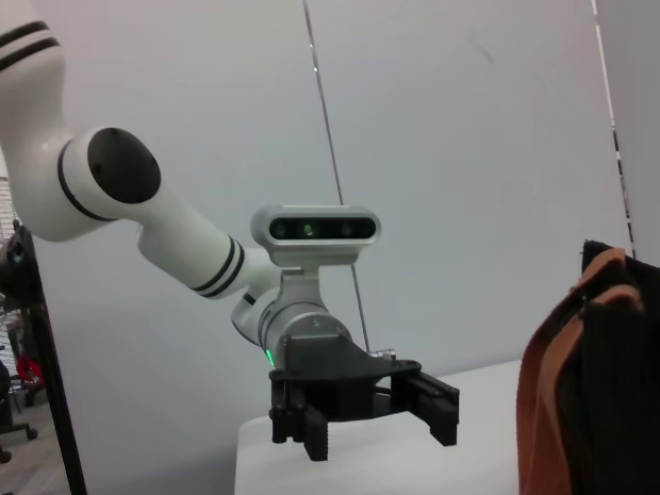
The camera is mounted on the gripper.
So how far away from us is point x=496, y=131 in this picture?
0.869 m

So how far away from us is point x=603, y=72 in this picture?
0.879 m

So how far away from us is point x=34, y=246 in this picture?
0.800 m

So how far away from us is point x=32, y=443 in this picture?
2.806 m

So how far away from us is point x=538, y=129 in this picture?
0.876 m

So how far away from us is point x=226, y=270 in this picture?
0.576 m

